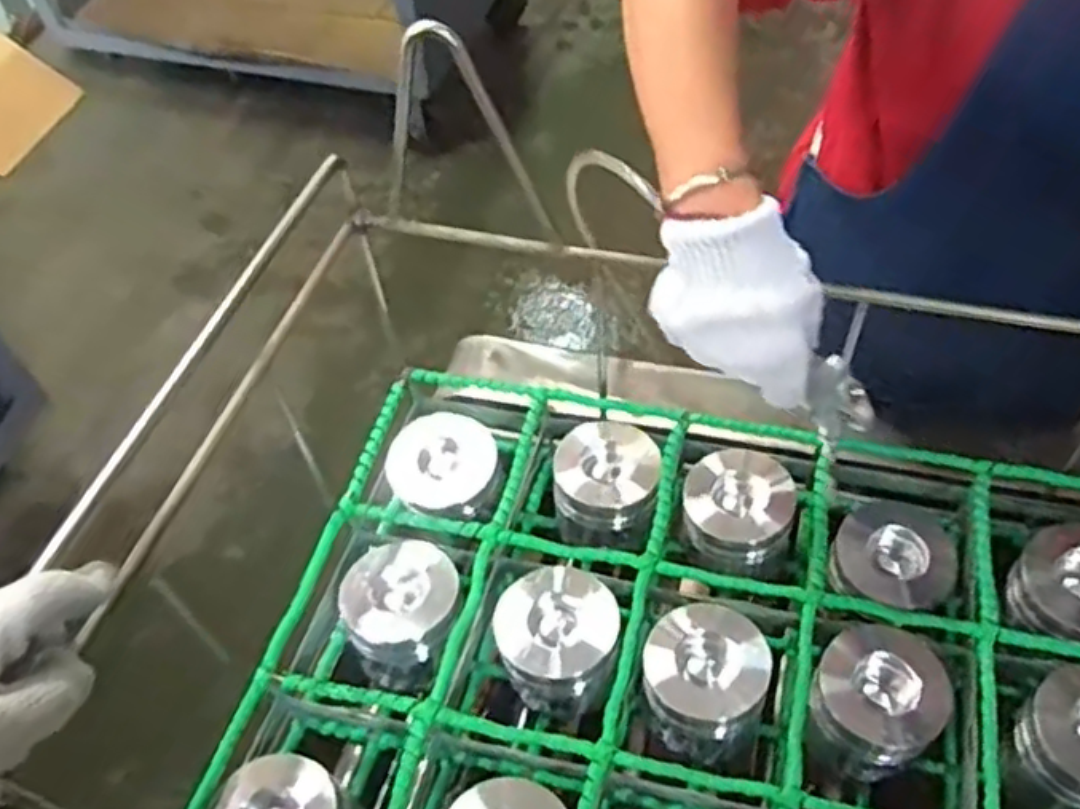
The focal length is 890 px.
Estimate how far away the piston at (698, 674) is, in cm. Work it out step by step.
Edge pixels: (710, 602), (710, 767)
Physical span ≈ 12.7 cm
Span in the image = 767 - 602 = 165 px
Distance from the camera = focal length · physical span / span in the image = 890 · 12.7 / 165 = 68.5 cm
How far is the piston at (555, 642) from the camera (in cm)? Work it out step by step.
Edge pixels: (558, 565), (558, 719)
Physical span ≈ 12.2 cm
Span in the image = 719 - 565 = 154 px
Distance from the camera = focal length · physical span / span in the image = 890 · 12.2 / 154 = 70.5 cm
